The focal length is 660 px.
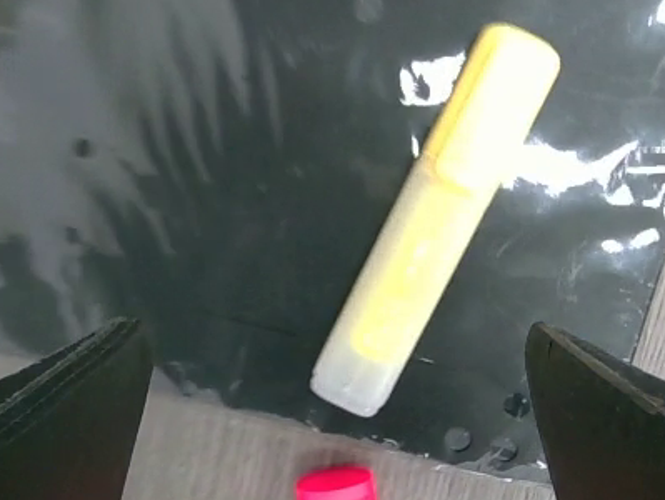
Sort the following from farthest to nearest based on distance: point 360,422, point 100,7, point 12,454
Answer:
point 360,422 → point 100,7 → point 12,454

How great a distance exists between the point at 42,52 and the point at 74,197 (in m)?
0.044

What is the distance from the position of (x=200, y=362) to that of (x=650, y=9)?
0.178 metres

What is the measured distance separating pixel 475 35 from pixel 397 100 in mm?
30

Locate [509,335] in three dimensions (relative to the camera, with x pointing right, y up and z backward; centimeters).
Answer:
(5.7, -2.8, -21.1)

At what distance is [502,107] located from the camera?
18.0 centimetres

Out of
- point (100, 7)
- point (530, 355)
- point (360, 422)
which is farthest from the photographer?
point (360, 422)

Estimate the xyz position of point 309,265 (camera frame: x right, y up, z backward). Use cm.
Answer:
(-0.7, -0.5, -20.7)

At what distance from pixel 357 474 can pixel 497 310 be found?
7.1 cm

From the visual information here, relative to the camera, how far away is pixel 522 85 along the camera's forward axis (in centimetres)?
17.9

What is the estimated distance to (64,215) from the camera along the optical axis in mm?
206

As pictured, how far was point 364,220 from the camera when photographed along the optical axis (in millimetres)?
204

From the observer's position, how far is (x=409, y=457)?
221mm

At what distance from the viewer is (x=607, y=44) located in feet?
0.641

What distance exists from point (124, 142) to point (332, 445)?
0.119 metres

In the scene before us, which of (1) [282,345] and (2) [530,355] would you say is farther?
(1) [282,345]

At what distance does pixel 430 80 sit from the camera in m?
0.196

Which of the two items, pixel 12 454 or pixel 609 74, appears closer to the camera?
pixel 12 454

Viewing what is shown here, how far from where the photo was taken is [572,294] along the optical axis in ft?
0.688

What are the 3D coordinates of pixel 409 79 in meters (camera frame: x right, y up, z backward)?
(0.023, 0.051, -0.196)

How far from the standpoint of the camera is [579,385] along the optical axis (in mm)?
116

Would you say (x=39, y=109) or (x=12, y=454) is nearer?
(x=12, y=454)

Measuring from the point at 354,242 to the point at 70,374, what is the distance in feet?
0.369
